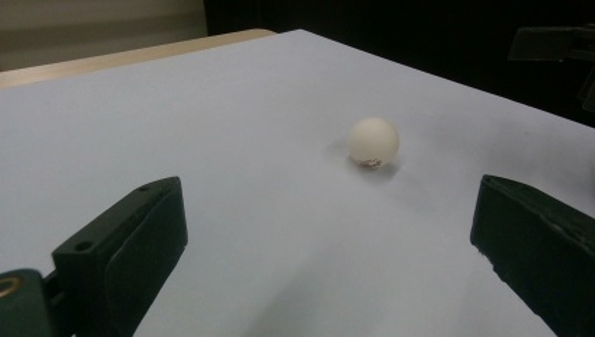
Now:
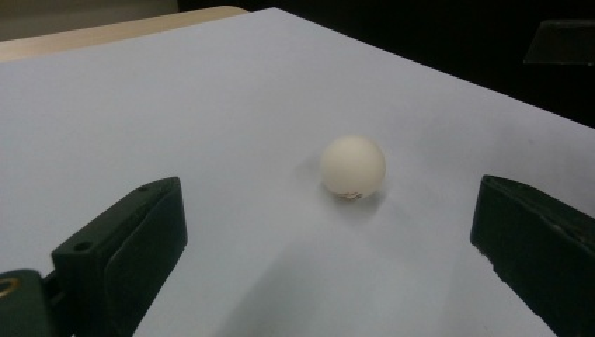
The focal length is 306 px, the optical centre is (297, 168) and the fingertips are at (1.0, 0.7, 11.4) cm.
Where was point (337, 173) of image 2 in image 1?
[361, 144]
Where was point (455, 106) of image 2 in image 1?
[458, 105]
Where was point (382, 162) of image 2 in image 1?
[397, 139]
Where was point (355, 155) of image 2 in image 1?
[375, 129]
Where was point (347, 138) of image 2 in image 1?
[368, 119]
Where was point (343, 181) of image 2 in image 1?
[365, 150]
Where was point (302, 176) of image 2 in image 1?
[331, 152]
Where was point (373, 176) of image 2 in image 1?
[390, 146]
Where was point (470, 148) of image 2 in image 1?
[472, 137]
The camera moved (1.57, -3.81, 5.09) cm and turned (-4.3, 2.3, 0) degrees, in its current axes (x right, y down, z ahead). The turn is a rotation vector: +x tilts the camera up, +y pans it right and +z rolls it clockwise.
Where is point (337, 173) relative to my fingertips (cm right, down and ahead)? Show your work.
Same point in image 1: (361, 144)
Lens distortion: small
With the camera's turn undone = (361, 144) rotated by (4.3, -2.3, 0) degrees = (349, 121)
Parallax in y = 121 - 173 = -52 px
Pixels from centre = 121 - 168 = -47 px
Depth = (focal length * move down - pixels from centre * move ahead) / parallax = (306 * (-3.81) - (-47) * 5.09) / (-52) = (-1165.86 - (-239.23)) / (-52) = -926.63 / (-52) = 17.8 cm
Right of the camera = (x - centre x) * depth / focal length = (337 - 297) * 17.8 / 306 = 2.3 cm
Down from the camera = (y - centre y) * depth / focal length = (173 - 168) * 17.8 / 306 = 0.3 cm
Offset = (right, down, depth) - fingertips = (2.3, 0.3, 17.8) - (1.0, 0.7, 11.4) = (1.3, -0.4, 6.4) cm
Between the fingers? no
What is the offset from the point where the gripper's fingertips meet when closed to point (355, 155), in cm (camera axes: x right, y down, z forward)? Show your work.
Same point in image 1: (375, 129)
Lens distortion: small
With the camera's turn undone = (375, 129) rotated by (4.3, -2.3, 0) degrees = (363, 106)
Parallax in y = 106 - 155 = -49 px
Pixels from centre = 106 - 168 = -62 px
Depth = (focal length * move down - pixels from centre * move ahead) / parallax = (306 * (-3.81) - (-62) * 5.09) / (-49) = (-1165.86 - (-315.58)) / (-49) = -850.28 / (-49) = 17.4 cm
Right of the camera = (x - centre x) * depth / focal length = (355 - 297) * 17.4 / 306 = 3.3 cm
Down from the camera = (y - centre y) * depth / focal length = (155 - 168) * 17.4 / 306 = -0.7 cm
Offset = (right, down, depth) - fingertips = (3.3, -0.7, 17.4) - (1.0, 0.7, 11.4) = (2.3, -1.4, 6.0) cm
Between the fingers? no
